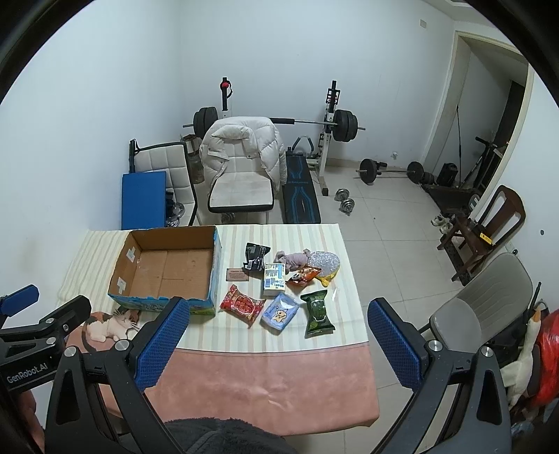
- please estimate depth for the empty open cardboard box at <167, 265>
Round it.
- 65 cm
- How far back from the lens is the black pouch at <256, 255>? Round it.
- 69 cm
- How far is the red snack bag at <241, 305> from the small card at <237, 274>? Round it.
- 12 cm
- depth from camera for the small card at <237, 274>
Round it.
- 66 cm
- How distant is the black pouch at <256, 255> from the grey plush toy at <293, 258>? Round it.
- 12 cm
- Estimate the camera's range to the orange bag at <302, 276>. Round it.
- 61 cm
